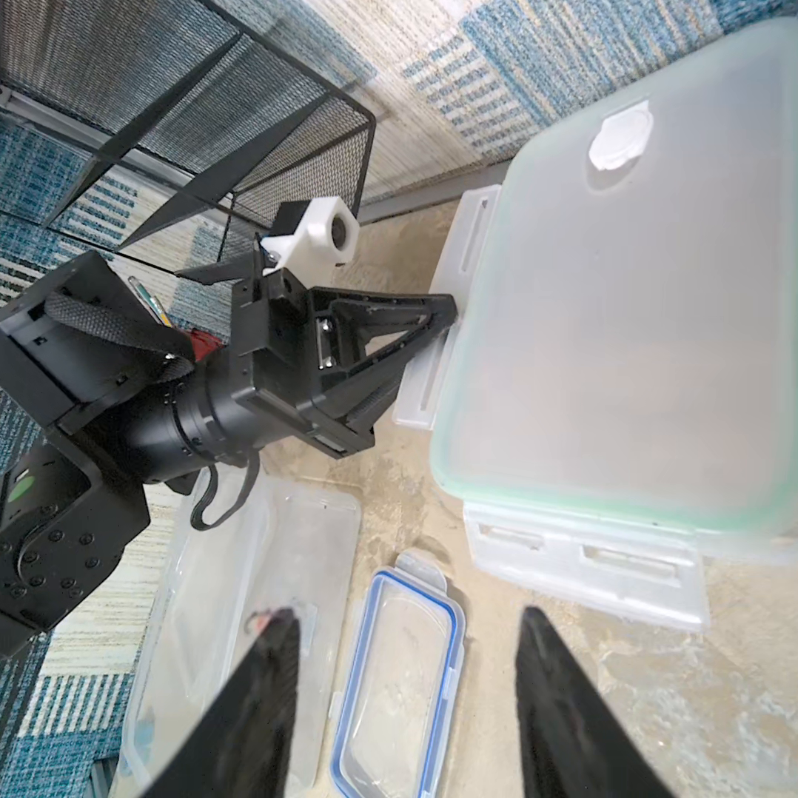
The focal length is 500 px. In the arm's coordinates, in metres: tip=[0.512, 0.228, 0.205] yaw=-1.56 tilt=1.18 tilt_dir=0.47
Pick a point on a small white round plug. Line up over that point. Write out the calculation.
Small white round plug: pixel (618, 138)
Spot straight below the gripper: (742, 655)
Offset right in the picture: about 0.030 m (measured parallel to the ground, though from here the point appears left of the landing spot)
Offset up in the picture: about 0.196 m
Picture right, in the arm's axes = (cos(yaw), sin(yaw)) = (cos(-1.56), sin(-1.56)) = (0.011, -1.000)
Picture up, in the arm's axes = (-sin(yaw), cos(yaw)) = (1.000, 0.011)
Move = offset right * picture right + offset up * picture up = 0.030 * (0.011, -1.000) + 0.196 * (1.000, 0.011) = (0.196, -0.028) m
Target = tip + move = (0.512, 0.228) + (0.196, -0.028) = (0.708, 0.200) m
Distance to move = sqrt(0.196^2 + (-0.028)^2) = 0.198 m
Lined up to begin with (within 0.02 m)? 0.198 >= 0.02, so no
